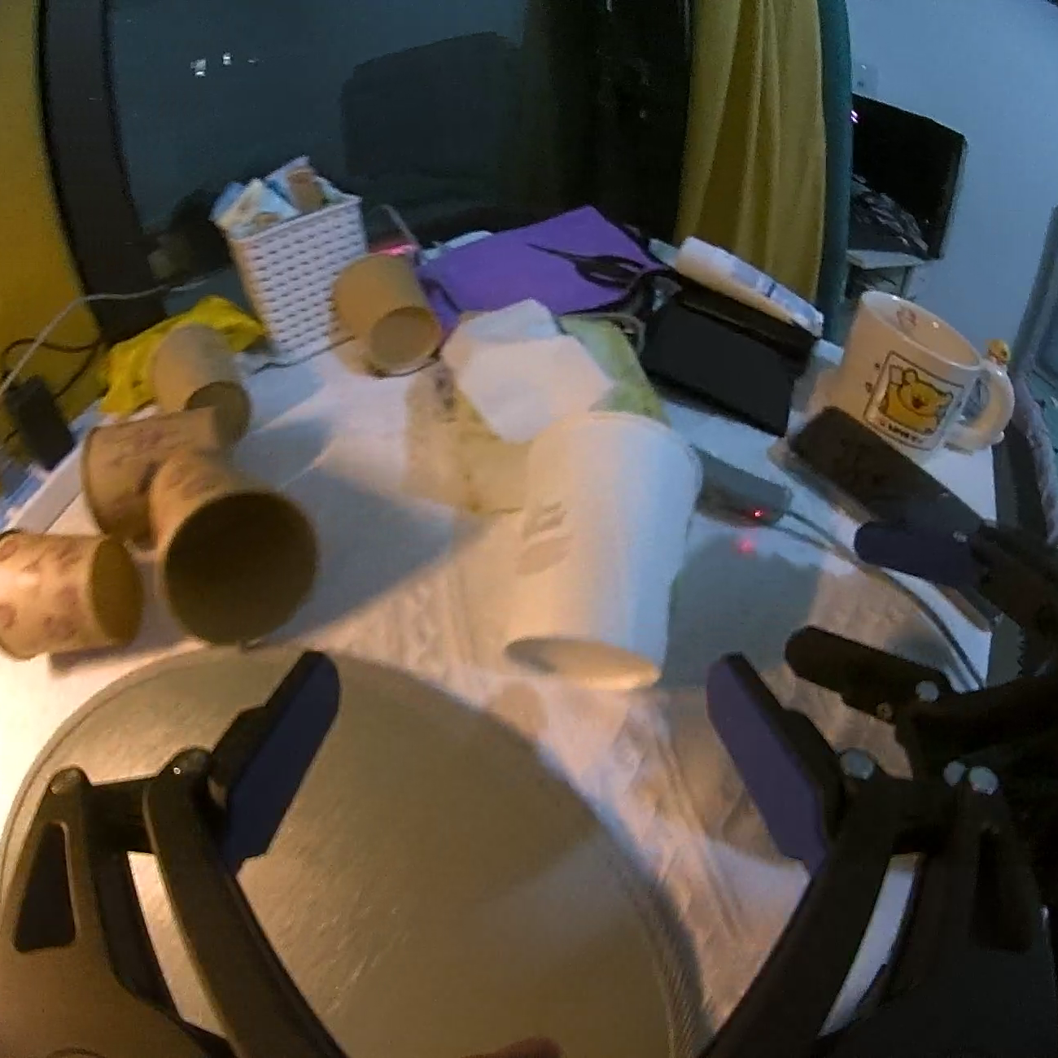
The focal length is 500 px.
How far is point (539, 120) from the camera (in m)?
0.70
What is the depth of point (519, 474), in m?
0.21
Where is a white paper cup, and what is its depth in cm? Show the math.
Pixel: (614, 483)
Endpoints: (522, 531), (680, 564)
Apparent span = sqrt((680 - 522)^2 + (564 - 531)^2) = 161 px
True span ≈ 5.4 cm
Distance = focal length * true span / apparent span = 500 * 5.4 / 161 = 16.8 cm
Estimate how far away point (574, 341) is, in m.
0.21
